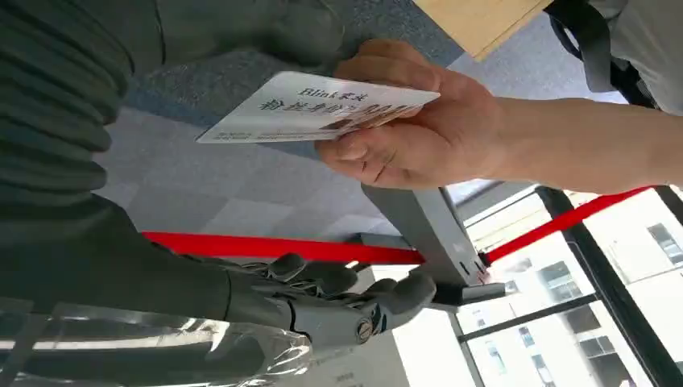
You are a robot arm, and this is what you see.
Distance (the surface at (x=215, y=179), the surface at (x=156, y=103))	0.58 metres.
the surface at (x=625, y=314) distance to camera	2.40 metres.
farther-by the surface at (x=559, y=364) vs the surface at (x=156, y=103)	1.40 metres.
